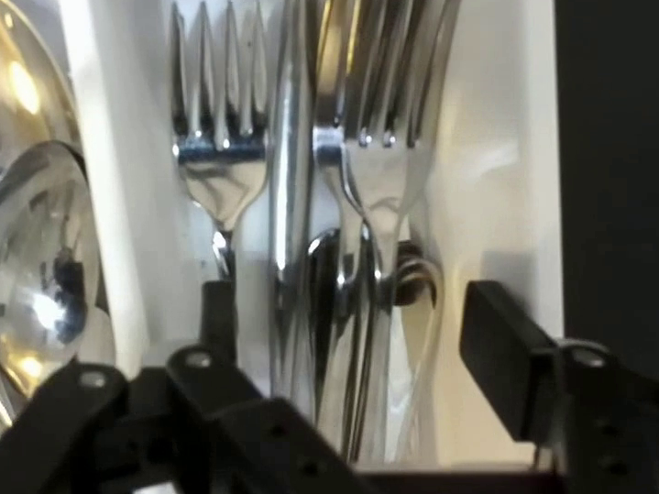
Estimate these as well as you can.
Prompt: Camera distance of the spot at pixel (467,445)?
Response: About 20.5 cm

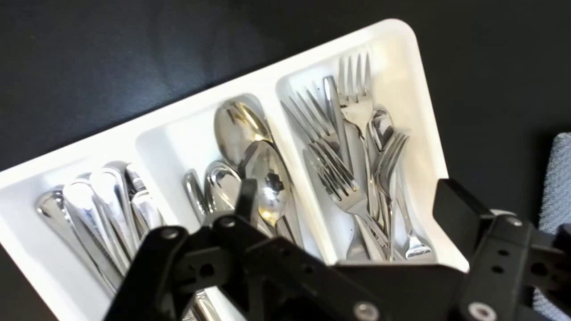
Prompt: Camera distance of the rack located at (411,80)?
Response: About 21.2 cm

